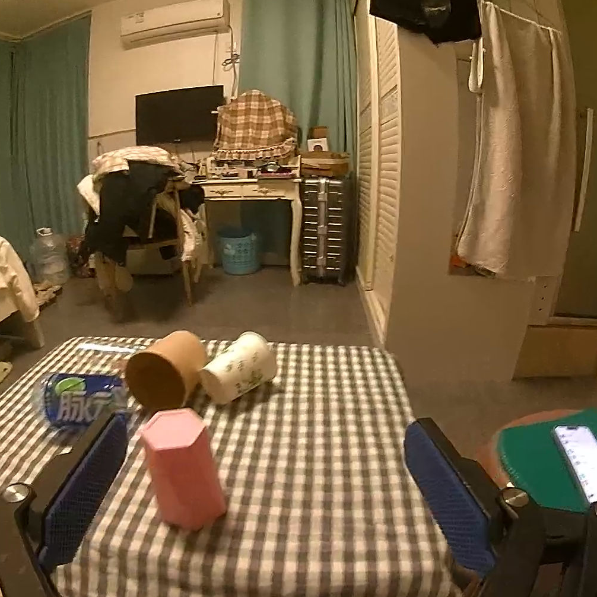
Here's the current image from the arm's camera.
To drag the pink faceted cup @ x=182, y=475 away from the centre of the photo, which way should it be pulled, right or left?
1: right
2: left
2

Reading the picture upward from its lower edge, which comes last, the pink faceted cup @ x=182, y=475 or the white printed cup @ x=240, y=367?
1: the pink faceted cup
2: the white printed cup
2

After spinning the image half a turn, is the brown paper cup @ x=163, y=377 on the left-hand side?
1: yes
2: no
2

